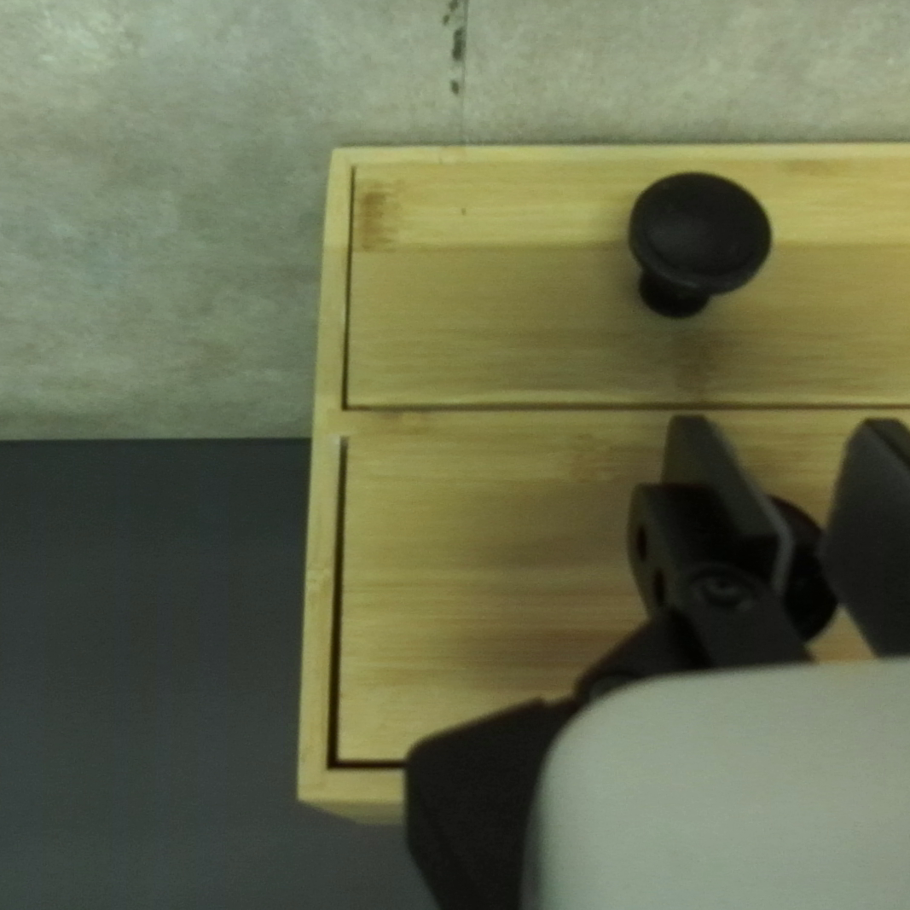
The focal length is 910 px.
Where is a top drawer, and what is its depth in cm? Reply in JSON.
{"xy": [496, 313], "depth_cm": 20.9}
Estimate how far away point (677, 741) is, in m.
0.07
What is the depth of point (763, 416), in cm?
20.0
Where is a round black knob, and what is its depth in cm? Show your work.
Location: (701, 230)
Endpoints: (633, 255), (769, 226)
Apparent size = sqrt((769 - 633)^2 + (255 - 226)^2) = 139 px
True size ≈ 2.9 cm
Distance from the camera = focal length * true size / apparent size = 910 * 2.9 / 139 = 19.0 cm
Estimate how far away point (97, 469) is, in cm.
43.9
